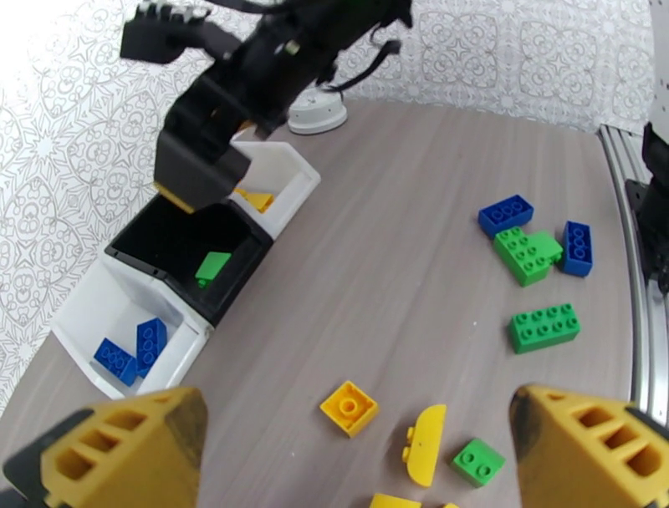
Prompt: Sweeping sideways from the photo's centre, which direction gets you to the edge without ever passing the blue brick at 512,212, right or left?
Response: left

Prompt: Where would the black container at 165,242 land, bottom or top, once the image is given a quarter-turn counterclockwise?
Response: bottom

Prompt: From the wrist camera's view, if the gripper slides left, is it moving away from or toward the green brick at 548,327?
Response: away from

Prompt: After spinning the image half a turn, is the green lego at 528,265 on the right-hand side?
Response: no

